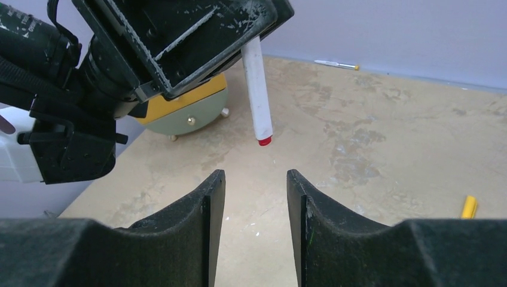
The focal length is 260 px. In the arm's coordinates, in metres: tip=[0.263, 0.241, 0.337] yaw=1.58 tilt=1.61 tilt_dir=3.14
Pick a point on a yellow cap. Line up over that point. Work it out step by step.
Yellow cap: at (468, 207)
Spot straight below the gripper: below the image
Gap right in the image ~ 0.241 m
Gap up in the image ~ 0.099 m
Image right, in the arm's axes = (cos(yaw), sin(yaw)) = (cos(1.58), sin(1.58)) = (-0.009, 1.000)
Image up, in the arm's axes = (-sin(yaw), cos(yaw)) = (-1.000, -0.009)
Move = gap right * image right + gap up * image up = 0.241 * (-0.009, 1.000) + 0.099 * (-1.000, -0.009) = (-0.101, 0.240) m
Goal = tip + move = (0.263, 0.241) + (-0.101, 0.240) = (0.162, 0.481) m
Length of the move = sqrt((-0.101)**2 + 0.240**2) = 0.260 m
Already lined up (within 0.02 m)? 0.260 >= 0.02, so no
